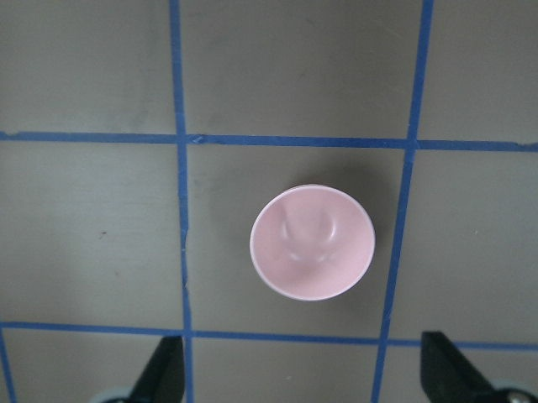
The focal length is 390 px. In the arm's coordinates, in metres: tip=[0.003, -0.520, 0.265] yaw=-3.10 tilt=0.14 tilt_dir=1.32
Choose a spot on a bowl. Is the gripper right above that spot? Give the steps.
Bowl: pixel (313, 237)
Going straight down, the gripper lands at: (293, 198)
Offset right in the picture ≈ 0.021 m
Offset up in the picture ≈ -0.045 m
Picture right, in the arm's axes = (cos(yaw), sin(yaw)) = (cos(-3.10), sin(-3.10)) = (-0.999, -0.042)
Picture up, in the arm's axes = (-sin(yaw), cos(yaw)) = (0.042, -0.999)
Move = offset right * picture right + offset up * picture up = 0.021 * (-0.999, -0.042) + (-0.045) * (0.042, -0.999) = (-0.023, 0.044) m
New position = tip + move = (0.003, -0.520) + (-0.023, 0.044) = (-0.020, -0.476) m
Distance to move = sqrt((-0.023)^2 + 0.044^2) = 0.050 m
Lined up (within 0.02 m)? 0.050 >= 0.02, so no
